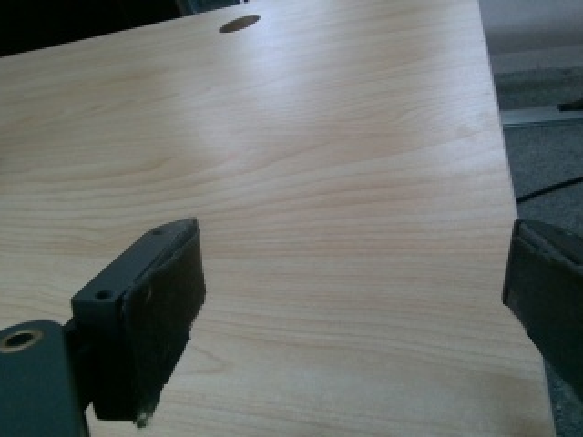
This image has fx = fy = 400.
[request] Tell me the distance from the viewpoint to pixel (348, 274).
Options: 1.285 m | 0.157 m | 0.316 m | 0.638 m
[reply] 0.157 m
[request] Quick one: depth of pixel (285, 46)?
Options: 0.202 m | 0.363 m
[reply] 0.363 m
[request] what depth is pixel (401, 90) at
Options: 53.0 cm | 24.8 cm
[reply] 24.8 cm
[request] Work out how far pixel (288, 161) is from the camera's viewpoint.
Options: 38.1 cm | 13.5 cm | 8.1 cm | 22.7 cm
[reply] 22.7 cm
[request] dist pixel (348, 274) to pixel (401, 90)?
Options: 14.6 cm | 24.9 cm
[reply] 14.6 cm
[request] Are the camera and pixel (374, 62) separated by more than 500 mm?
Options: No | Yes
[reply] No
